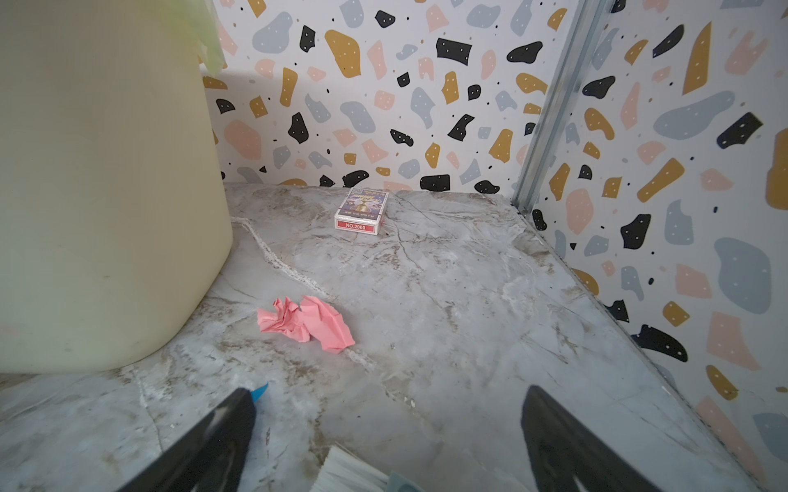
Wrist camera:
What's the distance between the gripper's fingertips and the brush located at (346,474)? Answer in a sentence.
The distance from the fingertips to the brush located at (346,474) is 0.109 meters.

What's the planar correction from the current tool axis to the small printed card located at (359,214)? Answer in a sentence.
In the gripper's own frame, pointing the fingers straight at the small printed card located at (359,214) calls for a shift of 0.033 meters to the left and 0.045 meters down.

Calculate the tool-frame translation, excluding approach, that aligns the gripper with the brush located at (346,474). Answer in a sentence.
Aligning the claw with the brush located at (346,474) in gripper coordinates takes 0.024 meters to the left and 0.102 meters down.

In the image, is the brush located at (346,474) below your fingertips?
Yes.

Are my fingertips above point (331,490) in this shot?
Yes.

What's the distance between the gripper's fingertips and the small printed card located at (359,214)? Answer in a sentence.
The distance from the fingertips to the small printed card located at (359,214) is 0.291 meters.

